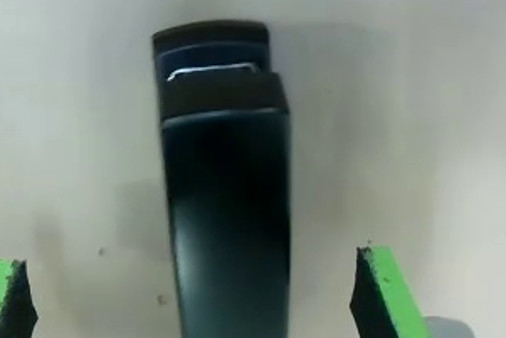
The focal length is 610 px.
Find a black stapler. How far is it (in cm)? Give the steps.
Pixel: (222, 106)
Edges: (170, 228), (287, 218)
Span in the image = sqrt((287 - 170)^2 + (228 - 218)^2) = 117 px
True span ≈ 2.6 cm
Depth = focal length * true span / span in the image = 610 * 2.6 / 117 = 13.6 cm
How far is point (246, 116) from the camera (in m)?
0.12
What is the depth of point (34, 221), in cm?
18.7
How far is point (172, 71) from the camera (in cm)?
16.2
